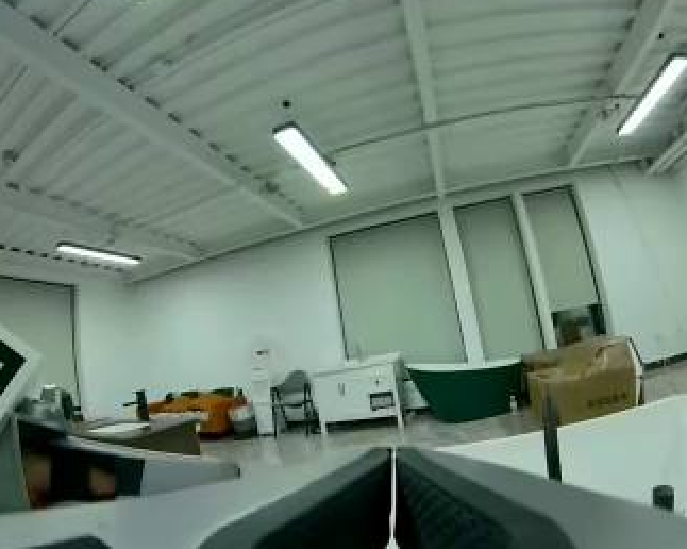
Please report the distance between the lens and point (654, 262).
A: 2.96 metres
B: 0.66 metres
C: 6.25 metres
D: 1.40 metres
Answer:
A
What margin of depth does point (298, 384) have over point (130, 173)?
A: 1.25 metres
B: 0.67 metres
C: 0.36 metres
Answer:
A
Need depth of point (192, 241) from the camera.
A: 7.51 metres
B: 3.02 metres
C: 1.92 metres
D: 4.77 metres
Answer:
D
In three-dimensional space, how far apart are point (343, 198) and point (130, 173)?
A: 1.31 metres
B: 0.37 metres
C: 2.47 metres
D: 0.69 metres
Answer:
C
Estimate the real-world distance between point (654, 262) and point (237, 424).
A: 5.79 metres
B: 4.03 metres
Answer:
A
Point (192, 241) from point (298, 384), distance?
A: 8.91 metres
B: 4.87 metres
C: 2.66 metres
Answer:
C
